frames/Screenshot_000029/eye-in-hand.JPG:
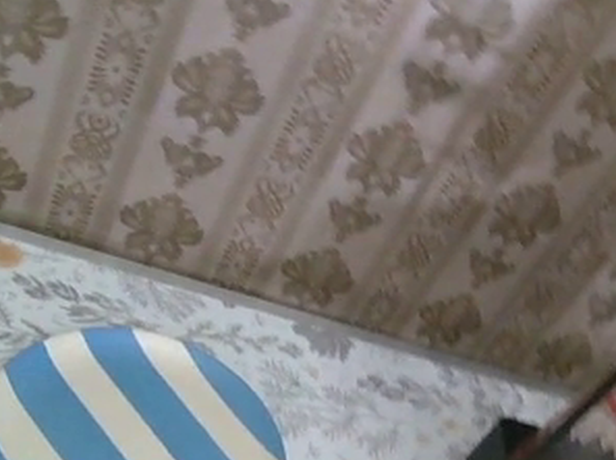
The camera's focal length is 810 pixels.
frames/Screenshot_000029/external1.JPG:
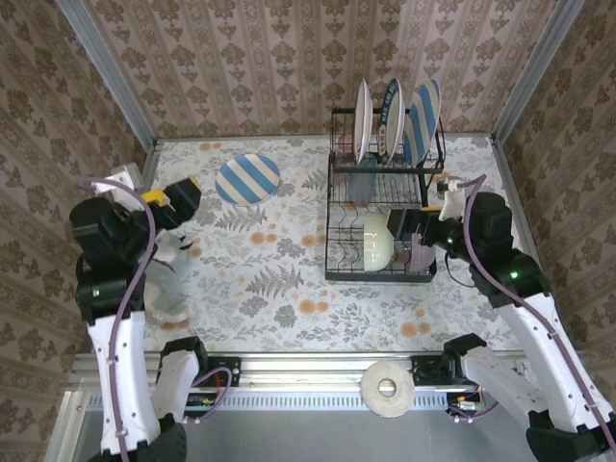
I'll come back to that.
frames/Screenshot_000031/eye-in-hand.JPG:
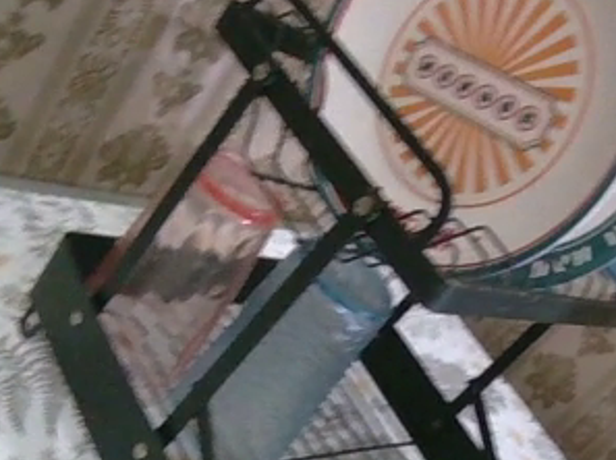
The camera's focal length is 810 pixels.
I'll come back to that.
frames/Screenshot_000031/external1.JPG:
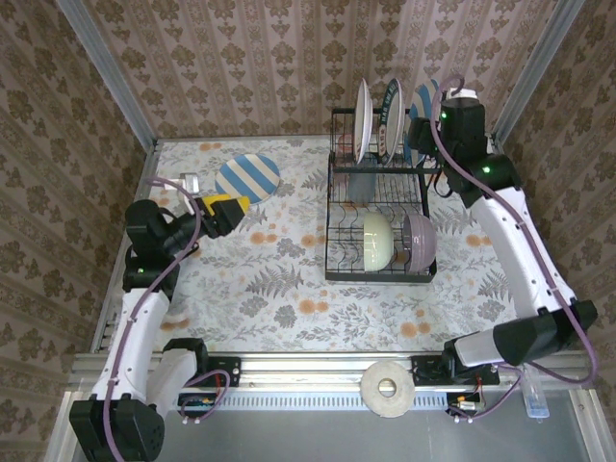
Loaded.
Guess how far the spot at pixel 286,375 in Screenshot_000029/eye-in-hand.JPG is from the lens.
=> The spot at pixel 286,375 in Screenshot_000029/eye-in-hand.JPG has a depth from the camera of 65.9 centimetres.
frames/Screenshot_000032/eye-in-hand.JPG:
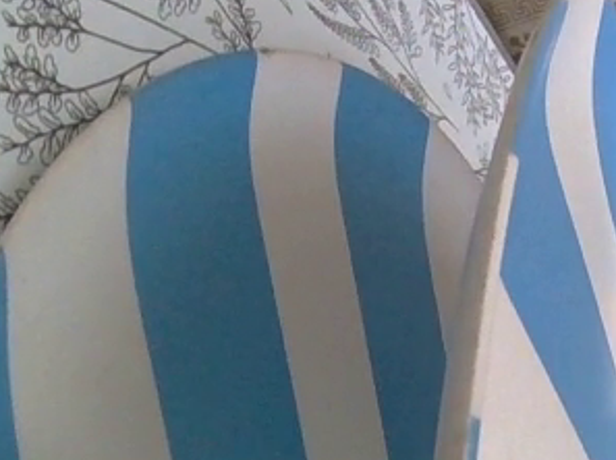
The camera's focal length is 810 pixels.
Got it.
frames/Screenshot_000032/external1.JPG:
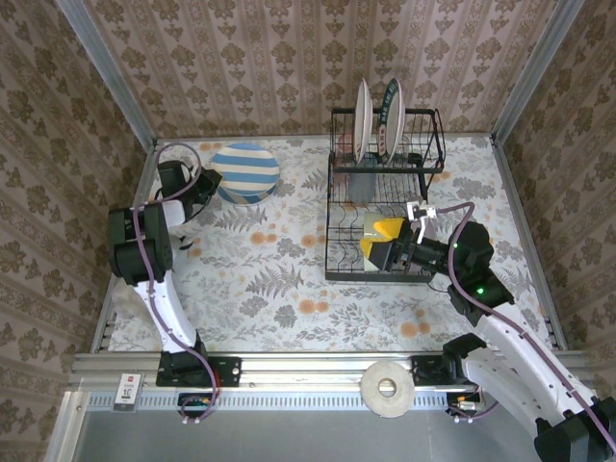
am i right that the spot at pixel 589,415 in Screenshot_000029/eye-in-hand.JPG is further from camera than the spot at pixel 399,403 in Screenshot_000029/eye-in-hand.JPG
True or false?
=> false
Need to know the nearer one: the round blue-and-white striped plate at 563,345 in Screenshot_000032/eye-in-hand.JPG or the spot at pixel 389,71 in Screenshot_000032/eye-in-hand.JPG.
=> Of the round blue-and-white striped plate at 563,345 in Screenshot_000032/eye-in-hand.JPG and the spot at pixel 389,71 in Screenshot_000032/eye-in-hand.JPG, the one in front from the camera's view is the round blue-and-white striped plate at 563,345 in Screenshot_000032/eye-in-hand.JPG.
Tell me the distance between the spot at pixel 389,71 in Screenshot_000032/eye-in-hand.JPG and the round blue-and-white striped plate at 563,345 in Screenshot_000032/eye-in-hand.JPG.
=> The spot at pixel 389,71 in Screenshot_000032/eye-in-hand.JPG and the round blue-and-white striped plate at 563,345 in Screenshot_000032/eye-in-hand.JPG sit about 11.1 centimetres from each other.
